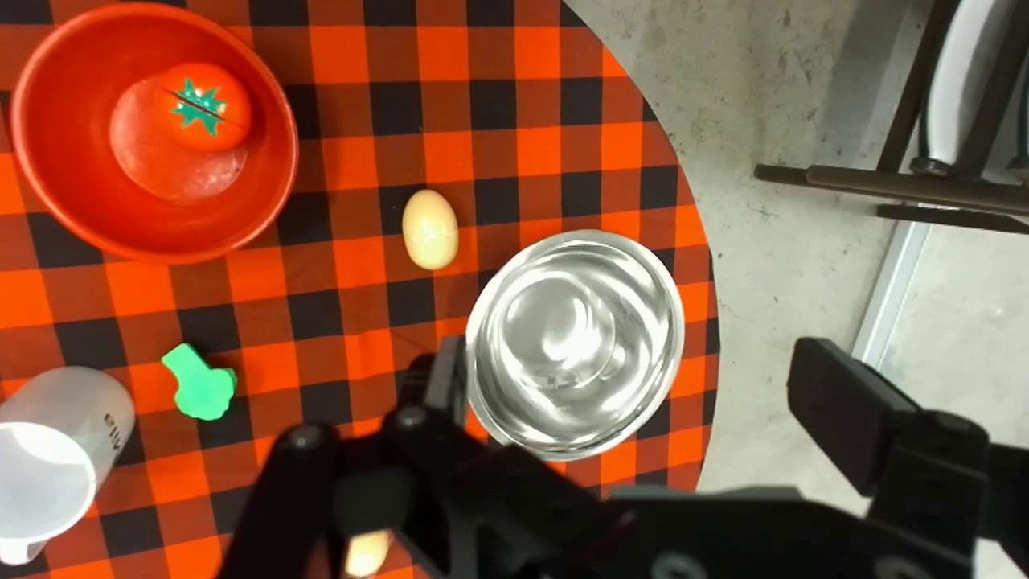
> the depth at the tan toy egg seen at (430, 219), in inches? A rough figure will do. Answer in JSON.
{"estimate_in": 18}
